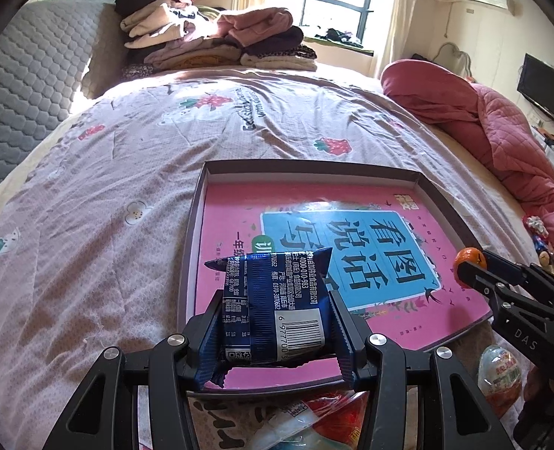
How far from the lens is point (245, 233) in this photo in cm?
21.2

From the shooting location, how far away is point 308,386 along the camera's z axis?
0.334ft

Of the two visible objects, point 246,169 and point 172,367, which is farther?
point 246,169

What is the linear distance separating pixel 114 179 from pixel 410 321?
36.4 cm

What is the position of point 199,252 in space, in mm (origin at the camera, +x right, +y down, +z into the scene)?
(-67, 23, 190)

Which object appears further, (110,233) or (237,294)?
(110,233)

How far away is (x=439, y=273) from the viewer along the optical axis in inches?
7.68

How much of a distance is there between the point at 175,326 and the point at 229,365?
7.9 cm

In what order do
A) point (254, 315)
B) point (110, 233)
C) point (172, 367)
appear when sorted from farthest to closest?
point (110, 233), point (254, 315), point (172, 367)

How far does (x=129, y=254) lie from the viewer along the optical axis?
17.6cm

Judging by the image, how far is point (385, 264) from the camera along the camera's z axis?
0.651 feet

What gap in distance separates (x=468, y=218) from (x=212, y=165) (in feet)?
1.245

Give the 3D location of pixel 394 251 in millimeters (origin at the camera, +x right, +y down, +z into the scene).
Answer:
(119, 26, 211)

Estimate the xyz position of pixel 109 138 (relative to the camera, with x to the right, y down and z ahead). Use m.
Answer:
(-0.307, -0.162, 0.318)

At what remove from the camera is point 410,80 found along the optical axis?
1.985 ft

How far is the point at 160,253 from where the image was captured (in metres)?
0.185

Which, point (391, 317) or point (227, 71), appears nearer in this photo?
point (391, 317)

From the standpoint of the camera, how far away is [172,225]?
0.687 feet

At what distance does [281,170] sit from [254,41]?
945mm

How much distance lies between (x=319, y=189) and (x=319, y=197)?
15 mm

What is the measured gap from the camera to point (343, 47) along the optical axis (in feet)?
6.795

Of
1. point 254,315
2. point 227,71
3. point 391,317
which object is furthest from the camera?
point 227,71

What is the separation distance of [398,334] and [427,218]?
177 millimetres
